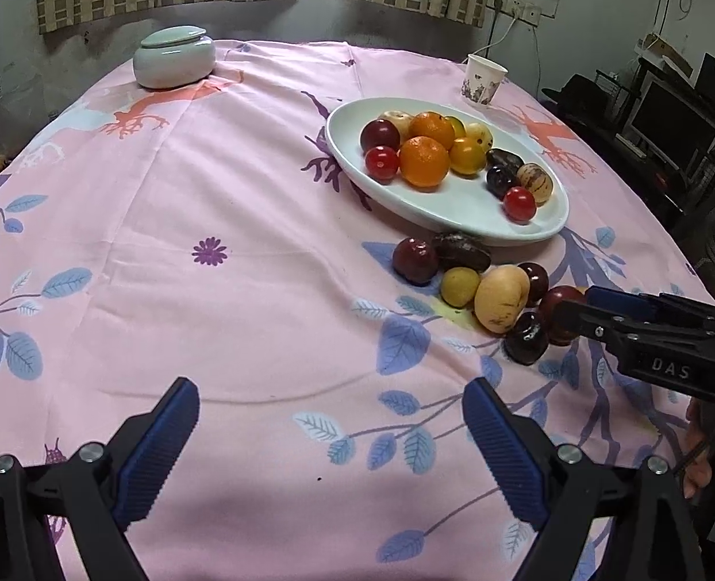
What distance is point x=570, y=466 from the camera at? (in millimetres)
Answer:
67 millimetres.
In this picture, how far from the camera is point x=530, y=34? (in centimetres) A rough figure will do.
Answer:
102 centimetres.
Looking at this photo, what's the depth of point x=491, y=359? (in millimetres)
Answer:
208 millimetres.
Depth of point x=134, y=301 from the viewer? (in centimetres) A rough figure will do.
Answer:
19 centimetres.
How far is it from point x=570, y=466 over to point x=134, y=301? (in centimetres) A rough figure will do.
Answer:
23 centimetres.
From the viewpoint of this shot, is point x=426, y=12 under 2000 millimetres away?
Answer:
Yes.
